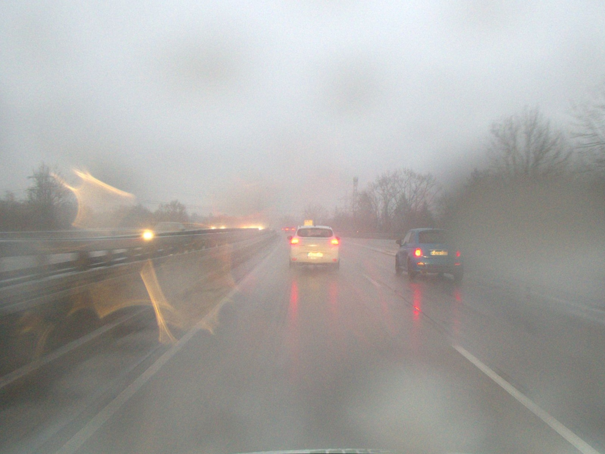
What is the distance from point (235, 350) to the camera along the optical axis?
7.61 m

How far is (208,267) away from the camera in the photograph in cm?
2041

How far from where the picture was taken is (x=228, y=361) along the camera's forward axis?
7.01 meters

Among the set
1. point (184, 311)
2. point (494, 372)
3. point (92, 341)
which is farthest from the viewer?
point (184, 311)

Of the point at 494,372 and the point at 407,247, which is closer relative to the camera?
the point at 494,372

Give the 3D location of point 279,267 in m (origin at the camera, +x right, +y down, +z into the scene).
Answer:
(-0.73, 1.22, 19.56)

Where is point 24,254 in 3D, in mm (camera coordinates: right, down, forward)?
(-3376, 316, 7551)

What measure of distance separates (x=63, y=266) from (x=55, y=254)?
2.11 m

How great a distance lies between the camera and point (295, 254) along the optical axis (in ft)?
64.4

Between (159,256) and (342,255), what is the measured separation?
20.7 ft

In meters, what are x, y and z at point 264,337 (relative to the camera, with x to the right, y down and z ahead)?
(-0.50, 1.42, 8.25)

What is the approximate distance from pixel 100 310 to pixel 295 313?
1014 centimetres

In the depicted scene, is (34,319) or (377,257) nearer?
(34,319)

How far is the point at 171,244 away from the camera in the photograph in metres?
17.2

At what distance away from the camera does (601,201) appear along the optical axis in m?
26.2

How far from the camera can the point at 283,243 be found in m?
19.5

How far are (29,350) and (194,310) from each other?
158 inches

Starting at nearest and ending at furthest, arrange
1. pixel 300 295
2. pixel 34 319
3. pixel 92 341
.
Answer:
pixel 92 341
pixel 34 319
pixel 300 295

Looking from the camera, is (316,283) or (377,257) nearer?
(377,257)

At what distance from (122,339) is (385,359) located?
363 cm

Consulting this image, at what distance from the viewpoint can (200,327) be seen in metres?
9.31

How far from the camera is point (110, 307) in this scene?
10.1 meters

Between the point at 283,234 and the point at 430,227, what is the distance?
497 cm
